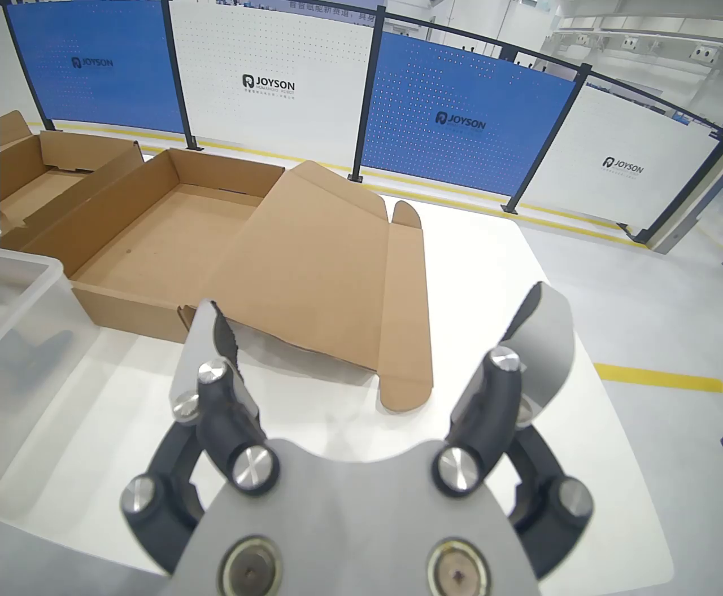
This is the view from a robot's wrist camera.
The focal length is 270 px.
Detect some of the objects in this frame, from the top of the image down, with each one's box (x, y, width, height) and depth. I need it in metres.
- white barrier panel: [170, 2, 203, 165], 1.996 m
- blue barrier panel: [362, 33, 211, 162], 2.056 m
- white barrier panel: [522, 86, 195, 142], 2.119 m
- open brown cardboard box: [25, 150, 407, 260], 0.353 m

